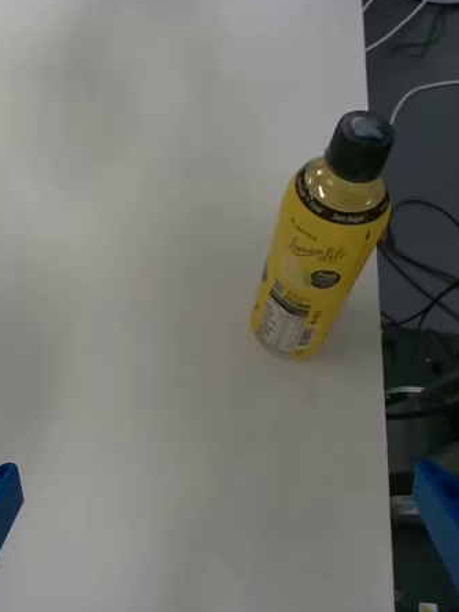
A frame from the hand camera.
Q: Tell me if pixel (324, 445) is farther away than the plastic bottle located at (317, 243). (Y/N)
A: Y.
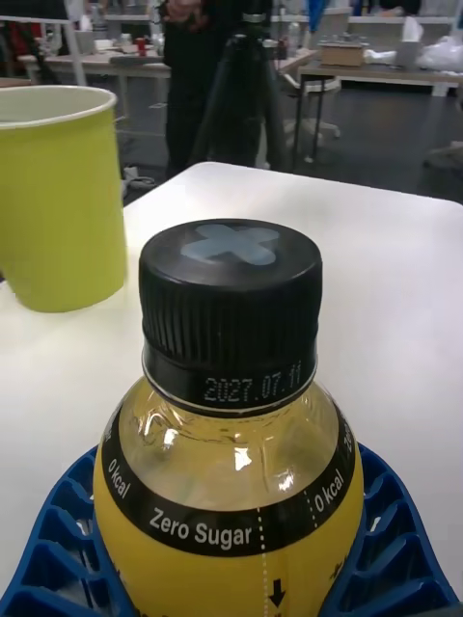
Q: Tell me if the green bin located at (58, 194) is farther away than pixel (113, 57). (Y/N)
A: N.
